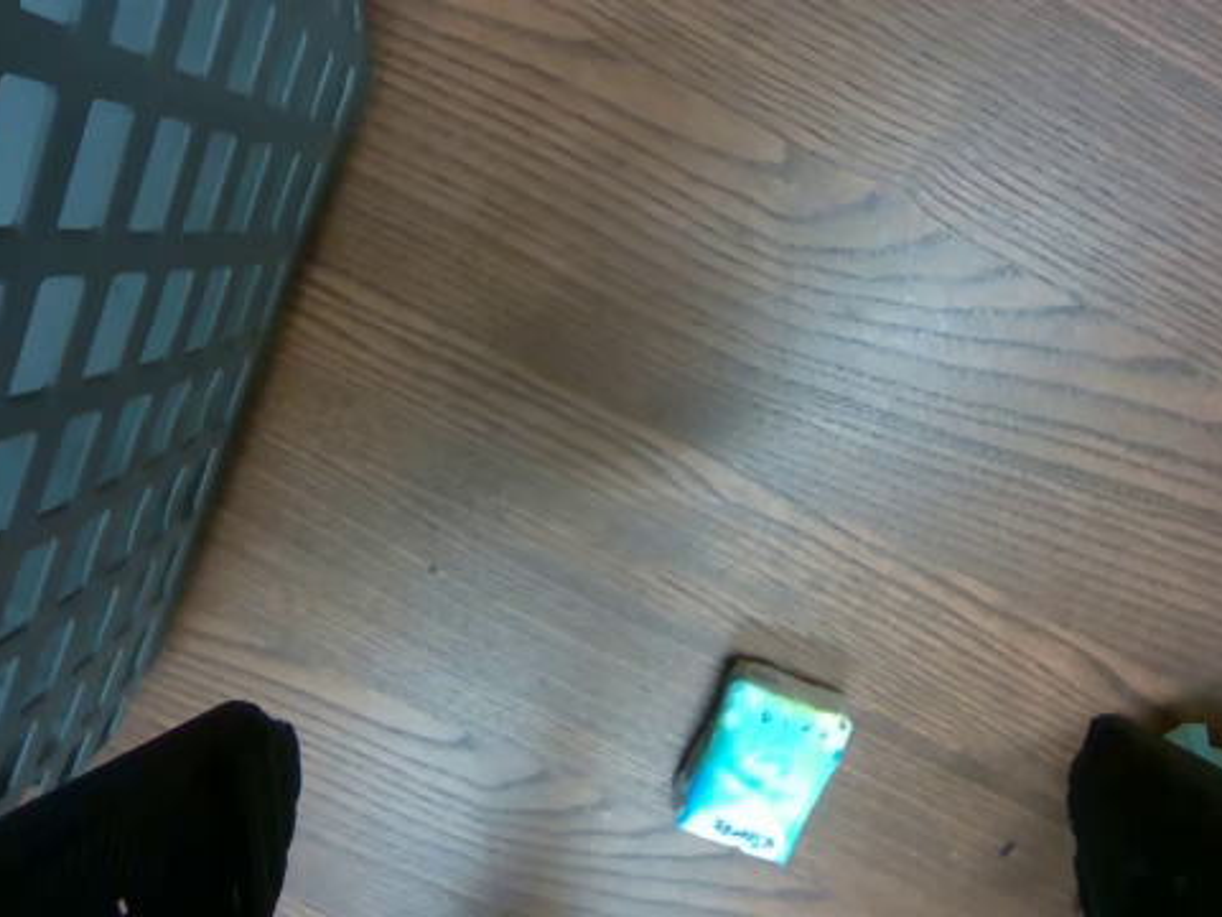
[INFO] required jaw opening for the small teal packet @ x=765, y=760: 5.4 cm
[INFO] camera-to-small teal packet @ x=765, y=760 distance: 33.8 cm
